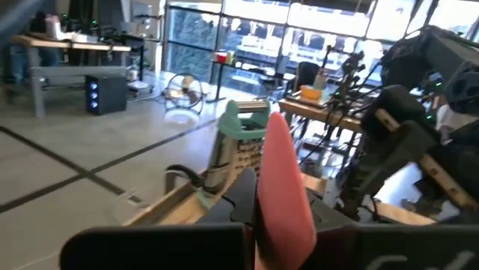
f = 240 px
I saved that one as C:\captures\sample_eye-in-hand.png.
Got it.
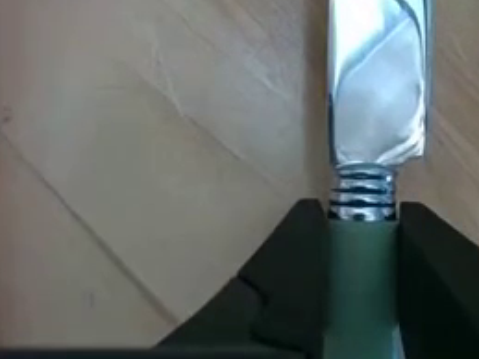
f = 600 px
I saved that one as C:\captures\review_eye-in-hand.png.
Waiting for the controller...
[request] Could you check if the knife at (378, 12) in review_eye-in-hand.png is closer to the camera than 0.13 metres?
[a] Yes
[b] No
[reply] a
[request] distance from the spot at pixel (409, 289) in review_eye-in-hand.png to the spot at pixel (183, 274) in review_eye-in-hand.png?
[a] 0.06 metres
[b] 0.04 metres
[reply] b
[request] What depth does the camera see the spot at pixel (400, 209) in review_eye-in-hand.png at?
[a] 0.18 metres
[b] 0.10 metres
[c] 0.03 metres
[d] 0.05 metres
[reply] b
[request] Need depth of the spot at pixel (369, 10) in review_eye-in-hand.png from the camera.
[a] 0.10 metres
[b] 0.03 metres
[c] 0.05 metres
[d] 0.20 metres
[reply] a
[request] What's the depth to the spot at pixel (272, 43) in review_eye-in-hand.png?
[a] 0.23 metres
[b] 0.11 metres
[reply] b
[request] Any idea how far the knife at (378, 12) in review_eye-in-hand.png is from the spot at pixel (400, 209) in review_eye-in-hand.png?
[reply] 0.03 metres
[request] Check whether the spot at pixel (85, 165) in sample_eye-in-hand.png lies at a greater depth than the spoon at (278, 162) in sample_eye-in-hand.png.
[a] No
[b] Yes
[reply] b
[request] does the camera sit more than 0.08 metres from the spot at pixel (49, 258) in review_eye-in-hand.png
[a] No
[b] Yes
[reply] b
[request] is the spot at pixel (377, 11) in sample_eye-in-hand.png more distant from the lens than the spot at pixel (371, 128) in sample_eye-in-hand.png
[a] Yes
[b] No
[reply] a
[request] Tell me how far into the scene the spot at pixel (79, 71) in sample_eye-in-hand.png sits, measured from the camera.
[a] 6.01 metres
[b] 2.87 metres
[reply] b
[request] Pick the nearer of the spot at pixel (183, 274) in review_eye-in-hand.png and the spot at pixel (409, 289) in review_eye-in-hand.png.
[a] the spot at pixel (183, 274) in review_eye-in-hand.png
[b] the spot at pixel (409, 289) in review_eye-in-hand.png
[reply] b
